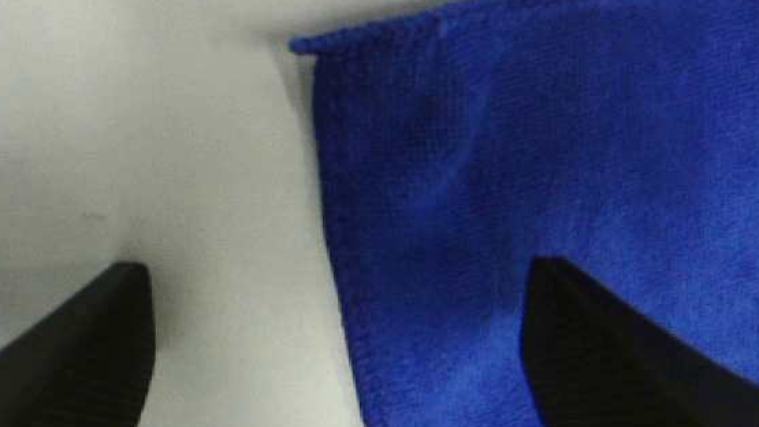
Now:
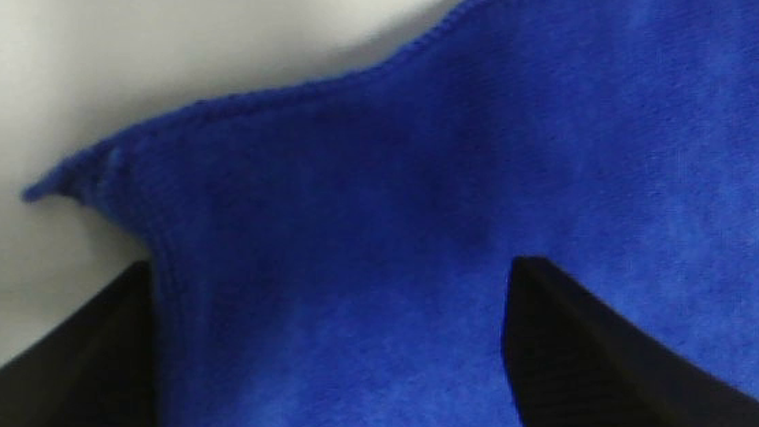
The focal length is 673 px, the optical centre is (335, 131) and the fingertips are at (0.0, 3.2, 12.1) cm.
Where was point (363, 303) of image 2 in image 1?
[634, 217]
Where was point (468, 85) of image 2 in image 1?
out of view
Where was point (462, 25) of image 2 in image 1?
out of view
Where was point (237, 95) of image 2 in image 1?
out of view
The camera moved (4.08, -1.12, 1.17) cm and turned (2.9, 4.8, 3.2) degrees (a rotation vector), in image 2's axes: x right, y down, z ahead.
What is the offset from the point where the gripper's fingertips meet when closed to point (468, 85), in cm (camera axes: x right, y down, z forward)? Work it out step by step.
Same point in image 1: out of view, so can't triangulate
Depth by eye ≈ 12.7 cm
Right of the camera = (x - centre x) * depth / focal length = (468 - 335) * 12.7 / 673 = 2.5 cm
Down from the camera = (y - centre y) * depth / focal length = (85 - 131) * 12.7 / 673 = -0.9 cm
From the fingertips = (right, down, depth) - fingertips = (2.5, -0.9, 12.7) - (0.0, 3.2, 12.1) = (2.5, -4.1, 0.6) cm
Is that point where the fingertips would close? no
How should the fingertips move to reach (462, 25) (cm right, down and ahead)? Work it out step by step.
Same point in image 1: out of view, so can't triangulate
Depth by eye ≈ 12.5 cm
Right of the camera = (x - centre x) * depth / focal length = (462 - 335) * 12.5 / 673 = 2.4 cm
Down from the camera = (y - centre y) * depth / focal length = (25 - 131) * 12.5 / 673 = -2.0 cm
From the fingertips = (right, down, depth) - fingertips = (2.4, -2.0, 12.5) - (0.0, 3.2, 12.1) = (2.4, -5.2, 0.4) cm
Is that point where the fingertips would close? no
